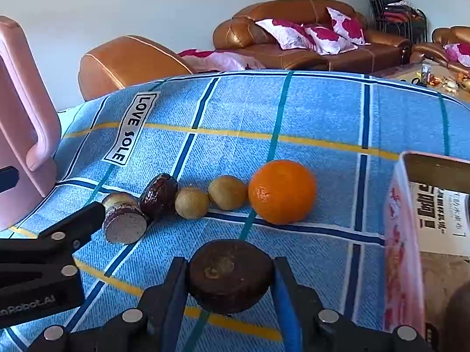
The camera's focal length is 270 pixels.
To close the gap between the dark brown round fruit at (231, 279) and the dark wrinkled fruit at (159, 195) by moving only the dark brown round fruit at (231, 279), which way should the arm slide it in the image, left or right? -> Left.
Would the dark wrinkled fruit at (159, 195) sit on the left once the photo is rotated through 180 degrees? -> No.
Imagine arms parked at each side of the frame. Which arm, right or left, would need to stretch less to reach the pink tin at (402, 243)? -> Right.
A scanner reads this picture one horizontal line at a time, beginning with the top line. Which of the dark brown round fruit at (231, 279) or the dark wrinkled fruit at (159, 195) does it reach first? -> The dark wrinkled fruit.
